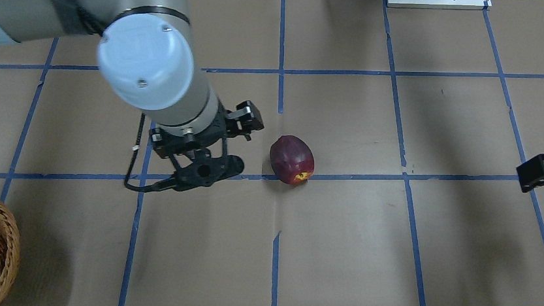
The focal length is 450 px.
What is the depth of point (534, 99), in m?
0.964
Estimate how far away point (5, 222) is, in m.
0.724
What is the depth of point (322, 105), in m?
0.940
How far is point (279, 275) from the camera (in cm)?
76.7
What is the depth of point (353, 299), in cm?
75.3
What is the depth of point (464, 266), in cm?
79.0
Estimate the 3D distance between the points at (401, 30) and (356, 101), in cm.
22.1
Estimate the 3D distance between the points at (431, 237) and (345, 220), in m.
0.154
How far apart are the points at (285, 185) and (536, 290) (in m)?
0.467
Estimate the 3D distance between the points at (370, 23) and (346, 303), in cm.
60.3
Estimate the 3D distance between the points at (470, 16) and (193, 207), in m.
0.757
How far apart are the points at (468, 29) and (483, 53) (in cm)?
6.8
